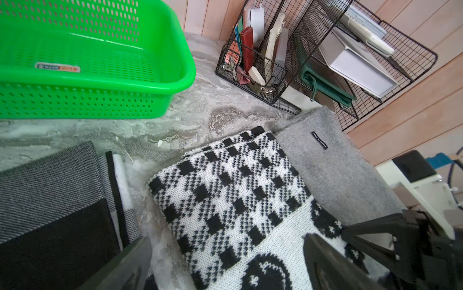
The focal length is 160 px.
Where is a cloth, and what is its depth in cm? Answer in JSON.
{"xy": [240, 207], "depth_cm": 21.2}
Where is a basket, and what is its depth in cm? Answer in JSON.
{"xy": [95, 58], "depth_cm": 30.2}
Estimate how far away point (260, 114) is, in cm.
41.4
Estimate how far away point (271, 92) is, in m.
0.459
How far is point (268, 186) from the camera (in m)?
0.243
